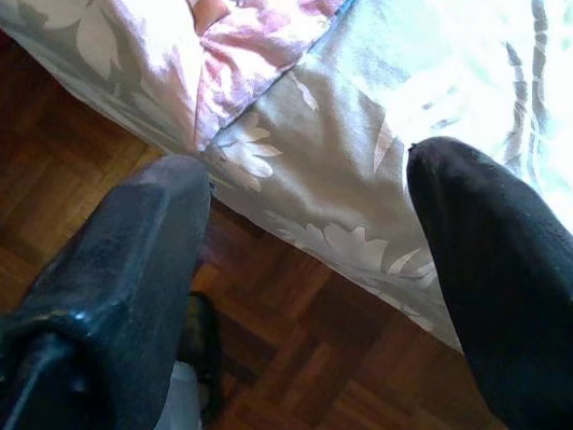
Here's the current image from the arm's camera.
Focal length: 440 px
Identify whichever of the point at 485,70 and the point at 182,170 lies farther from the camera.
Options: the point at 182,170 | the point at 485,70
the point at 485,70
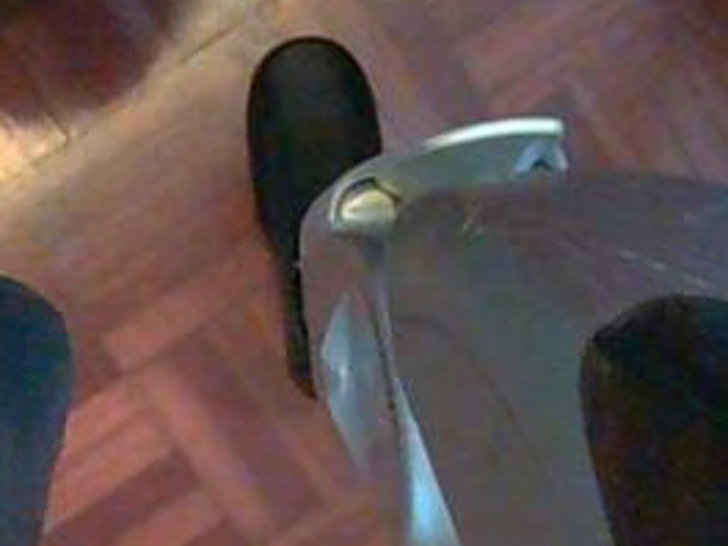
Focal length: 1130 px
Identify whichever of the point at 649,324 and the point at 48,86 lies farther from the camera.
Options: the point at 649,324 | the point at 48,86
the point at 48,86
